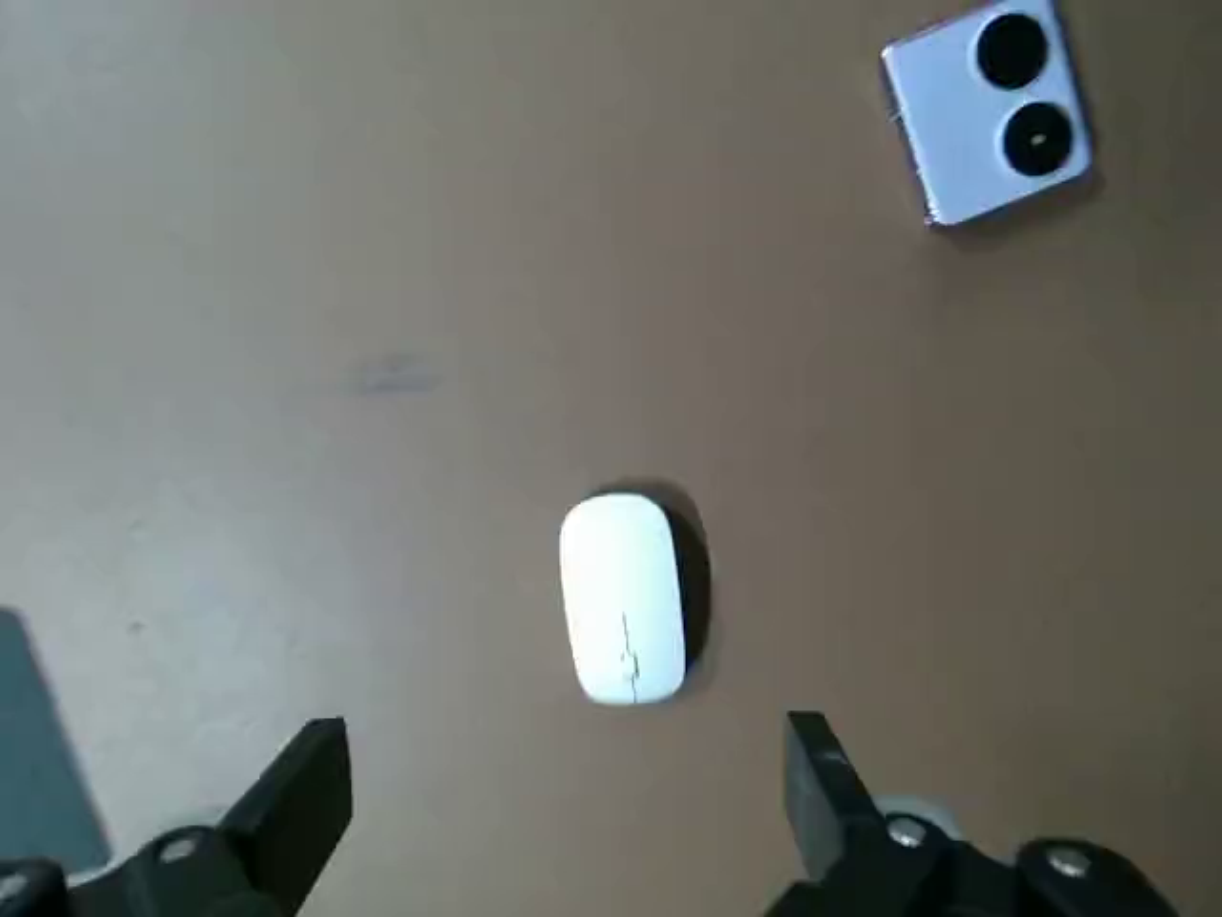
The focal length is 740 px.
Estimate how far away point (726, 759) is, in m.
0.40
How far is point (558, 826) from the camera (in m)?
0.41
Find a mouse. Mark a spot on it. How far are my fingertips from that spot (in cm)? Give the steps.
Where the fingertips would meet: at (572, 721), depth: about 15.6 cm
Mouse: at (621, 591), depth: about 36.9 cm
Forward = object depth - fingertip depth = 36.9 - 15.6 = 21.3 cm
Right of the fingertips: about 1.3 cm
Down from the fingertips: about 1.0 cm
Total distance = sqrt(forward^2 + right^2 + down^2) = sqrt(21.3^2 + 1.3^2 + 1.0^2) = 21.4 cm
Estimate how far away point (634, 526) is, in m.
0.37
